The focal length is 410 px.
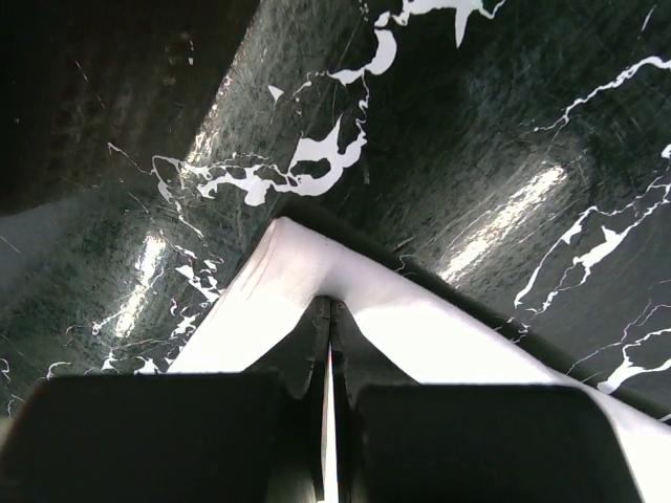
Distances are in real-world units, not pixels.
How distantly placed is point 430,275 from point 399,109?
0.190 feet

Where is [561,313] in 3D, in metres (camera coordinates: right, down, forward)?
(0.080, 0.021, 0.145)

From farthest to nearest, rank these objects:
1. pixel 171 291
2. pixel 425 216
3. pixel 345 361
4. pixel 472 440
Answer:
1. pixel 171 291
2. pixel 425 216
3. pixel 345 361
4. pixel 472 440

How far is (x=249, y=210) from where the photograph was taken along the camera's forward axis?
12.9 cm

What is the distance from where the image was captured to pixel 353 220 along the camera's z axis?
0.128 m

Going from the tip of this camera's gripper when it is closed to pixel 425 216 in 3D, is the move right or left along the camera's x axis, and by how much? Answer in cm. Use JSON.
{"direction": "right", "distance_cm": 2.9}

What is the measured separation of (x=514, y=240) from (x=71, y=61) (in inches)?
5.29

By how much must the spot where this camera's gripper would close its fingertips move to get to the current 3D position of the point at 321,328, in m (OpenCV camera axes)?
(-0.002, 0.000, -0.040)

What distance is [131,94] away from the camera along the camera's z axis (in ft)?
0.357

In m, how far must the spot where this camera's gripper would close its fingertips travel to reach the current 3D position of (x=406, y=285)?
0.028

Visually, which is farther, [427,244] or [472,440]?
[427,244]

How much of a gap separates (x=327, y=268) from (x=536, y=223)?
0.067 m

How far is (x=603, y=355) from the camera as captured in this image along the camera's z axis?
0.157 metres

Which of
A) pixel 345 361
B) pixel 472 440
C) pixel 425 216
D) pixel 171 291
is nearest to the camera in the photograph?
pixel 472 440

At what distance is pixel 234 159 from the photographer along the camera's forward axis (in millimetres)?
119

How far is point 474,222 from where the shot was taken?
4.92 inches

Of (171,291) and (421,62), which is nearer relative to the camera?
(421,62)

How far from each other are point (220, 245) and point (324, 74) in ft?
0.219

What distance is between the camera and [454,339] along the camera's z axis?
5.99 inches

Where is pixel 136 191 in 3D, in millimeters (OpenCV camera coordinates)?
(-63, -20, 128)

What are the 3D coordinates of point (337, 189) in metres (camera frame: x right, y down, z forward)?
(0.000, -0.020, 0.122)

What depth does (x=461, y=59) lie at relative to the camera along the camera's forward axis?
97 millimetres

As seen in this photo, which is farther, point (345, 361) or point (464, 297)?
point (464, 297)

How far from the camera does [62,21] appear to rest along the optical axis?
9.9 centimetres

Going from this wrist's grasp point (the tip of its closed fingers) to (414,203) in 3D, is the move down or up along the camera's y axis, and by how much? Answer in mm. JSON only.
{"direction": "up", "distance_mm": 35}

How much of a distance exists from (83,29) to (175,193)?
4.7 cm

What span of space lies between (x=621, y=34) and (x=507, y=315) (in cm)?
9.2
